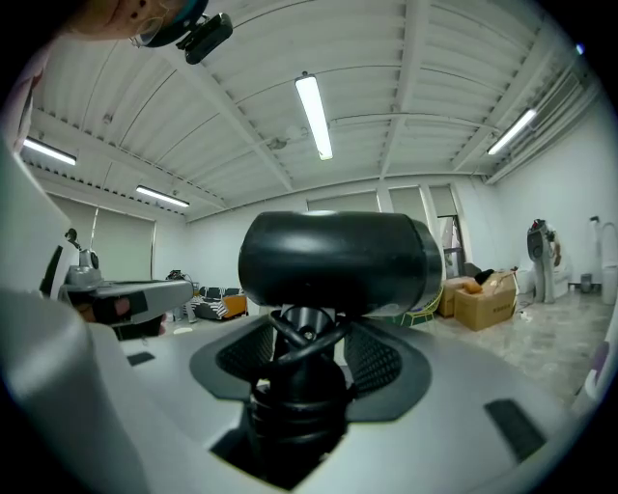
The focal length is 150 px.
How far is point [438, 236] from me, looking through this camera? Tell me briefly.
Roughly 2.24 m.

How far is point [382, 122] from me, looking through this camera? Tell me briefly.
Roughly 1.46 m.

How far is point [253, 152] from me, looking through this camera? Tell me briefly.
Roughly 1.95 m.

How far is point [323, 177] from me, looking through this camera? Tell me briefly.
Roughly 2.73 m.

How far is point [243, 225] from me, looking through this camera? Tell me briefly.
Roughly 3.37 m.

